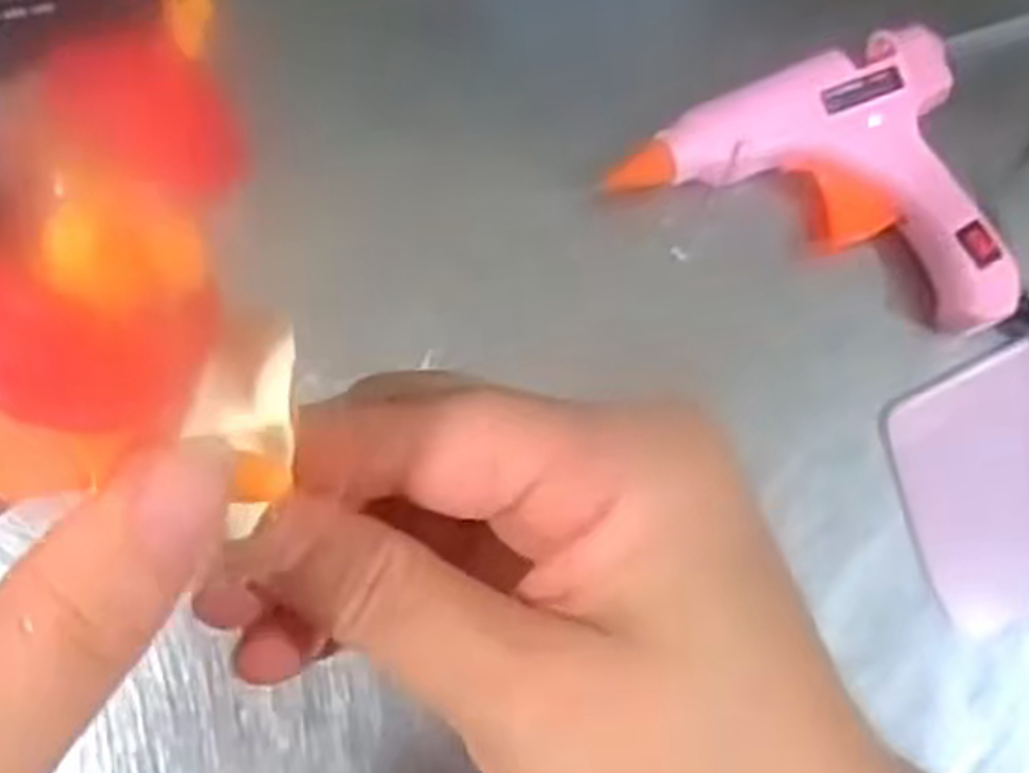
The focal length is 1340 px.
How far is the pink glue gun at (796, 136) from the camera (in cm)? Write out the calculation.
Edge pixels: (602, 189), (965, 189)
Real size ≈ 12.5 cm
Apparent size = 965 - 602 = 363 px
Depth = focal length · real size / apparent size = 1340 · 12.5 / 363 = 46.1 cm
